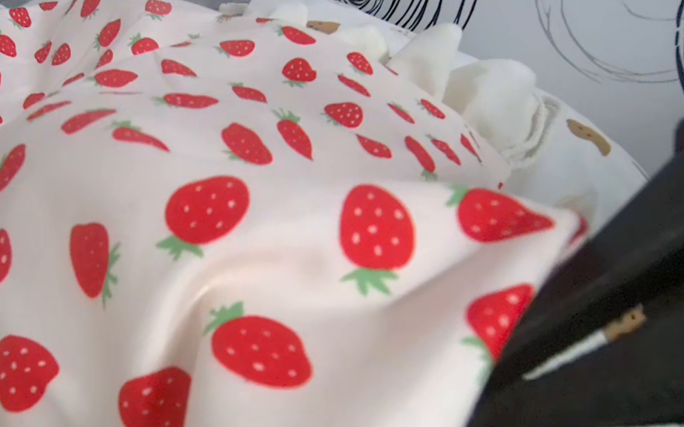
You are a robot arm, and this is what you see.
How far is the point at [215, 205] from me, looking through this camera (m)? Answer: 0.099 m
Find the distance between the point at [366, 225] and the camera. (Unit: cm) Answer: 9.8 cm
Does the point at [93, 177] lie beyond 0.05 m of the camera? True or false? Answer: true
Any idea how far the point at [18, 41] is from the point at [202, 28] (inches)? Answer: 5.3 in
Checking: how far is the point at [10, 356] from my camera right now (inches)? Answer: 4.1 in
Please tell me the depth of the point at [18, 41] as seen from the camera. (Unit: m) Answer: 0.318 m
